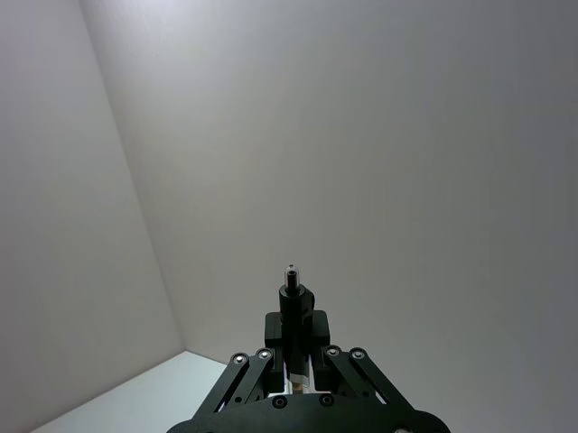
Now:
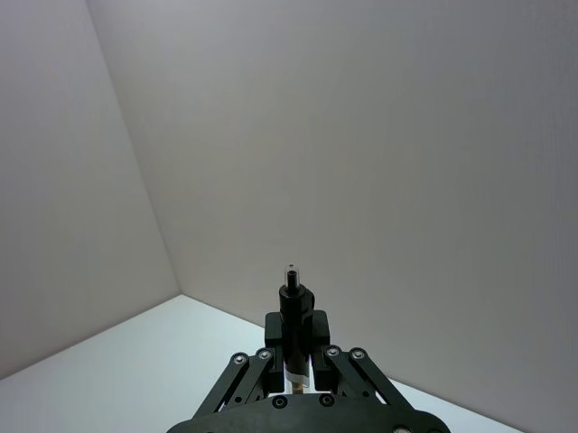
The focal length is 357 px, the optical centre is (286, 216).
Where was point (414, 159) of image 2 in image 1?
[369, 228]
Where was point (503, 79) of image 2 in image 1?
[418, 174]
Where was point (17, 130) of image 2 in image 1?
[49, 209]
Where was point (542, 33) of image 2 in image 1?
[435, 147]
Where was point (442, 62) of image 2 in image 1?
[379, 161]
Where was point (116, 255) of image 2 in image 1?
[127, 315]
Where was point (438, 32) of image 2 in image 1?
[374, 141]
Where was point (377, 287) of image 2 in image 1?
[353, 332]
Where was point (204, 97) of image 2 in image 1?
[207, 179]
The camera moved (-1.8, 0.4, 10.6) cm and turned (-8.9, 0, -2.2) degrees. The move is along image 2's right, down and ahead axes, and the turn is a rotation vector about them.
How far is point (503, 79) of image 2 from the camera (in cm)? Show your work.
Match in image 1: (418, 174)
Lens distortion: small
Corrected for the turn = (418, 174) rotated by (8.9, 0, 2.2) degrees = (425, 122)
Parallax in x = 425 - 503 = -78 px
Pixels from centre = 425 - 286 = 139 px
Depth = (focal length * move right - pixels from centre * move ahead) / parallax = (357 * (-1.8) - 139 * 10.6) / (-78) = (-642.6 - 1473.4) / (-78) = -2116 / (-78) = 27.1 cm
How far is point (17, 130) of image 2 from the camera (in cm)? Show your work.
Match in image 1: (49, 209)
Lens distortion: small
Corrected for the turn = (49, 209) rotated by (8.9, 0, 2.2) degrees = (46, 144)
Parallax in x = 46 - 17 = 29 px
Pixels from centre = 46 - 286 = -240 px
Depth = (focal length * move right - pixels from centre * move ahead) / parallax = (357 * (-1.8) - (-240) * 10.6) / 29 = (-642.6 - (-2544)) / 29 = 1901.4 / 29 = 65.6 cm
